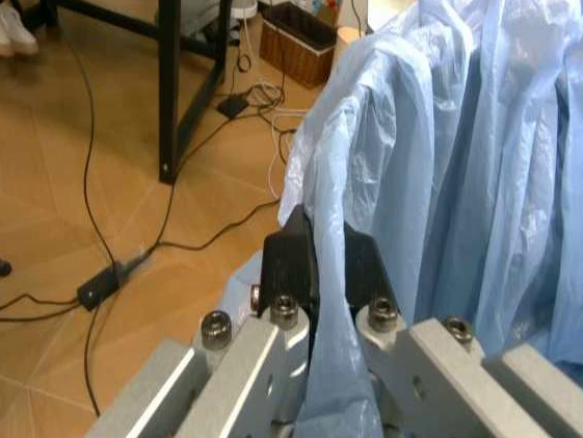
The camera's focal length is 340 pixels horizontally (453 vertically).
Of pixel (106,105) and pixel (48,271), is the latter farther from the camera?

no

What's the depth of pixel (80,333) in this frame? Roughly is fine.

It's 86 centimeters away.

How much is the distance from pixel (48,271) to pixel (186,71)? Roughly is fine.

~110 centimeters

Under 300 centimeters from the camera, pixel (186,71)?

yes

